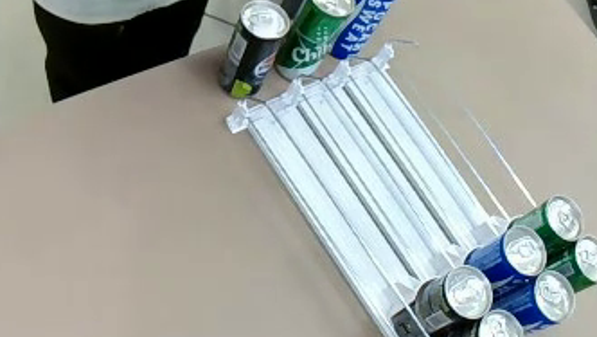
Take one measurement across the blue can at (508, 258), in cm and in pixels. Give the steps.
Physical size ≈ 5.2 cm
Endpoints: (496, 239), (524, 283)
Size in the image = √((524 − 496)² + (283 − 239)²) = 52 px
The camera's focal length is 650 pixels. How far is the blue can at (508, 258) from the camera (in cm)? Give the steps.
Depth = focal length × physical size ÷ size in the image = 650 × 5.2 ÷ 52 = 65.0 cm
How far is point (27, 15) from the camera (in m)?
1.69
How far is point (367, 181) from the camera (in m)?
0.75
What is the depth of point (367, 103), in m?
0.79
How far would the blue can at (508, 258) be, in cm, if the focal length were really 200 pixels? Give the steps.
Depth = focal length × physical size ÷ size in the image = 200 × 5.2 ÷ 52 = 20.0 cm
